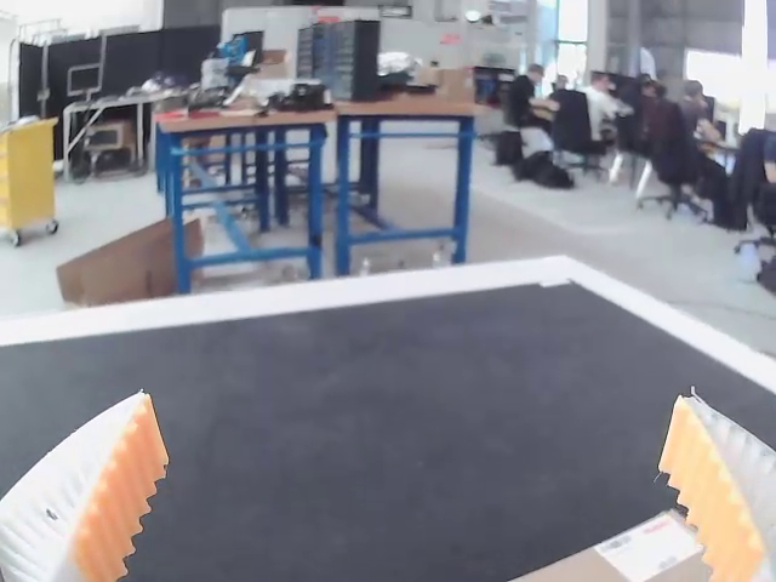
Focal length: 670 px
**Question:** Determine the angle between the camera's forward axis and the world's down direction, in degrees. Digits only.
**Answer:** 71

